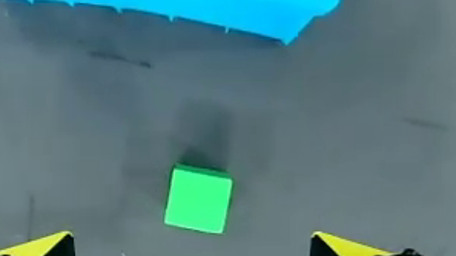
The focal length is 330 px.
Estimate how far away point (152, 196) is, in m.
0.187
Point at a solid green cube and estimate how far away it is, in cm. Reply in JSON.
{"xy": [198, 200], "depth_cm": 15.9}
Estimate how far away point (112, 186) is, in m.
0.187
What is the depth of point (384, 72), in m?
0.191
